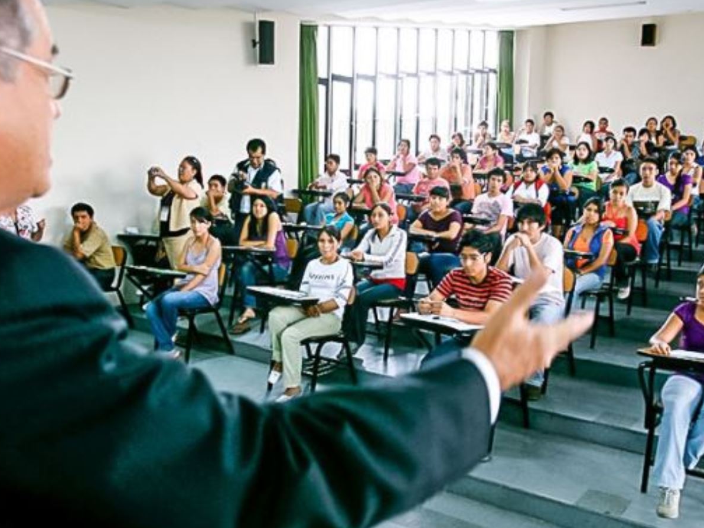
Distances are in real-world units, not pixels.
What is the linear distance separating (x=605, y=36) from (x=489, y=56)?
6.62 ft

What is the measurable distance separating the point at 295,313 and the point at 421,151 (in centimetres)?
815

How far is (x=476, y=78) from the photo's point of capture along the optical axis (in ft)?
45.7

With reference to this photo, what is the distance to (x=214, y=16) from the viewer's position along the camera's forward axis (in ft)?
26.8

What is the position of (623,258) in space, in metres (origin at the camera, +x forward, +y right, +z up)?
(5.95, 2.09, 0.04)

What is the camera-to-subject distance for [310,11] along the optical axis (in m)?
8.93

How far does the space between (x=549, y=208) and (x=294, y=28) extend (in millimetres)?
3749

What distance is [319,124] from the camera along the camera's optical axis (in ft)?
34.3

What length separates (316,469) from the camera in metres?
0.55

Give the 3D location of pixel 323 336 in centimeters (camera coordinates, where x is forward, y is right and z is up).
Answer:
(507, -19, -48)

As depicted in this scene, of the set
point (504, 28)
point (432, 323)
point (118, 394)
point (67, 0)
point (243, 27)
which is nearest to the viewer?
point (118, 394)

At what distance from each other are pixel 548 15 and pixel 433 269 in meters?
6.64

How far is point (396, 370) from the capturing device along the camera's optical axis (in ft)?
17.5

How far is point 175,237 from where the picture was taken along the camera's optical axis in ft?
22.9

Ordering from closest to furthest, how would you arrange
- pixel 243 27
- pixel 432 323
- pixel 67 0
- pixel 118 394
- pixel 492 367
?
1. pixel 118 394
2. pixel 492 367
3. pixel 432 323
4. pixel 67 0
5. pixel 243 27

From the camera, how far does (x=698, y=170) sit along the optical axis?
7762 mm

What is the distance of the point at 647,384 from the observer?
4.58 meters

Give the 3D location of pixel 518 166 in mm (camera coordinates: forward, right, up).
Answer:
(9347, 2032, 1187)

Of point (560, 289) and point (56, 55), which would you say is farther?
point (560, 289)

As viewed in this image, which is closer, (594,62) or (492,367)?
(492,367)

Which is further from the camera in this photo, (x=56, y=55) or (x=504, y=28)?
(x=504, y=28)

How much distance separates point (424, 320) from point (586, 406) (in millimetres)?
1196

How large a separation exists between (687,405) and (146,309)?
3.91 meters
